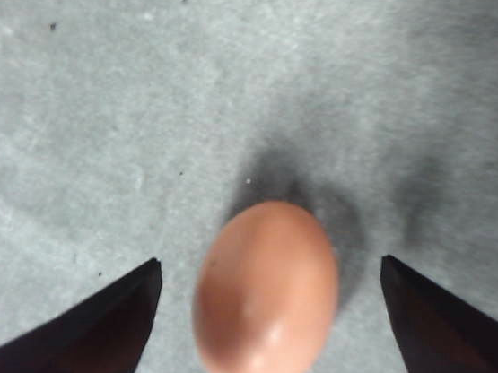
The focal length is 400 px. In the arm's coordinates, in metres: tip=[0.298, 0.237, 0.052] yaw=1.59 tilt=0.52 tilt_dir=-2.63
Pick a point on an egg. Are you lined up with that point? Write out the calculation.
Egg: at (266, 295)
Spot straight below the gripper: (274, 269)
Offset right in the picture ~ 0.001 m
Offset up in the picture ~ -0.005 m
Picture right, in the arm's axes = (cos(yaw), sin(yaw)) = (cos(1.59), sin(1.59)) = (-0.019, 1.000)
Picture up, in the arm's axes = (-sin(yaw), cos(yaw)) = (-1.000, -0.019)
Move = offset right * picture right + offset up * picture up = 0.001 * (-0.019, 1.000) + (-0.005) * (-1.000, -0.019) = (0.005, 0.001) m
New position = tip + move = (0.298, 0.237) + (0.005, 0.001) = (0.303, 0.238) m
Length of the move = sqrt(0.005**2 + 0.001**2) = 0.005 m
Lined up (within 0.02 m)? 0.005 < 0.02, so yes
